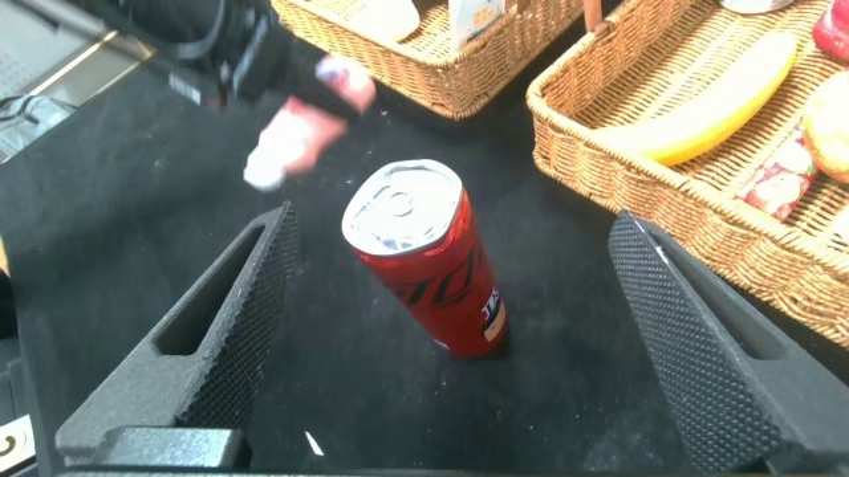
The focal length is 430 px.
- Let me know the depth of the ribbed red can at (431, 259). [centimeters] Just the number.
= 19.0
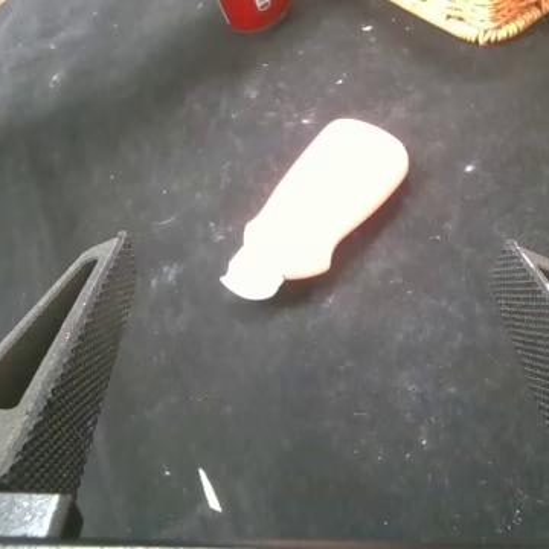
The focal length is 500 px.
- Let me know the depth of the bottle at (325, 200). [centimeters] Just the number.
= 26.3
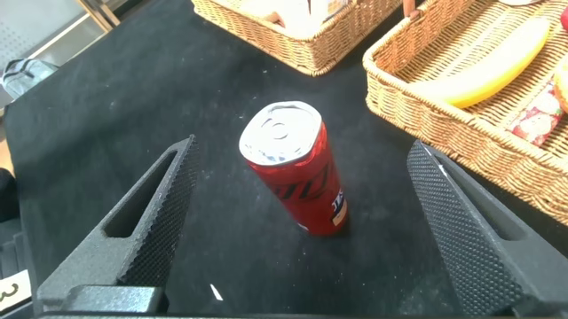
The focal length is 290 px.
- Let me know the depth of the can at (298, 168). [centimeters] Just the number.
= 18.7
